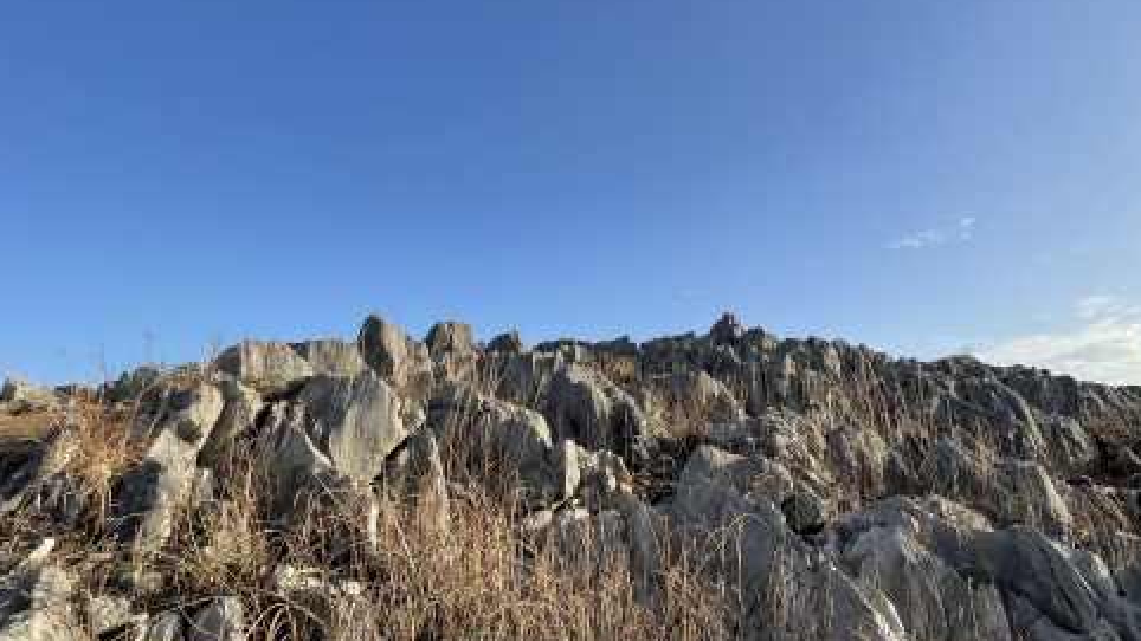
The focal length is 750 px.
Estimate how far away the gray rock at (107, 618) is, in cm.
409.4
